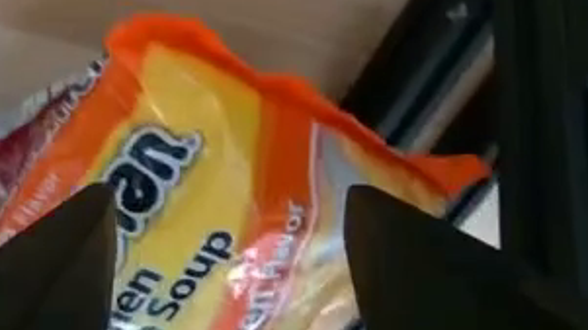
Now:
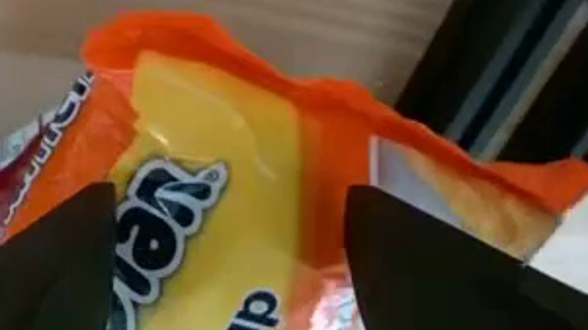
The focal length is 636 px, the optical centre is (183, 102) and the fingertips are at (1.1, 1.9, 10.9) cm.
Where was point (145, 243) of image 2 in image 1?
[132, 192]
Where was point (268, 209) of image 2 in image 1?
[231, 171]
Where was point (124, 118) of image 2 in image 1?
[129, 93]
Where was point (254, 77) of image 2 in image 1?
[232, 71]
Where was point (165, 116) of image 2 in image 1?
[160, 94]
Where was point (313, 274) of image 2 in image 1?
[261, 220]
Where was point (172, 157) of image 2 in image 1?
[163, 125]
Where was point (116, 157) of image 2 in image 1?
[118, 123]
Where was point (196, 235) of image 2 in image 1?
[174, 187]
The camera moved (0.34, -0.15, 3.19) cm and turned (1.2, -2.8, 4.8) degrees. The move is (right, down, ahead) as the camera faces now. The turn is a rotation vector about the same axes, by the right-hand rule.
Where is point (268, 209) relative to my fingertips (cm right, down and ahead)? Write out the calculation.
Match in image 1: (231, 171)
Lens distortion: small
Corrected for the turn = (231, 171) rotated by (-1.2, 2.8, -4.8) degrees = (269, 179)
Disparity in y = 179 - 209 = -30 px
Pixels from centre = 179 - 102 = 77 px
Depth = (focal length * move down - pixels from centre * move ahead) / disparity = (636 * (-0.15) - 77 * 3.19) / (-30) = (-95.4 - 245.63) / (-30) = -341.03 / (-30) = 11.4 cm
Right of the camera = (x - centre x) * depth / focal length = (268 - 183) * 11.4 / 636 = 1.5 cm
Down from the camera = (y - centre y) * depth / focal length = (209 - 102) * 11.4 / 636 = 1.9 cm
Offset = (right, down, depth) - fingertips = (1.5, 1.9, 11.4) - (1.1, 1.9, 10.9) = (0.4, 0.0, 0.5) cm
Is that point where the fingertips would close? yes
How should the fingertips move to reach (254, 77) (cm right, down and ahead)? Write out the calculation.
Match in image 1: (232, 71)
Lens distortion: small
Corrected for the turn = (232, 71) rotated by (-1.2, 2.8, -4.8) degrees = (261, 79)
Disparity in x = 261 - 254 = 7 px, too small to triangulate
Depth ~ 10.8 cm
Right of the camera = (x - centre x) * depth / focal length = (254 - 183) * 10.8 / 636 = 1.2 cm
Down from the camera = (y - centre y) * depth / focal length = (77 - 102) * 10.8 / 636 = -0.4 cm
Offset = (right, down, depth) - fingertips = (1.2, -0.4, 10.8) - (1.1, 1.9, 10.9) = (0.1, -2.3, -0.1) cm
Is that point where the fingertips would close? no
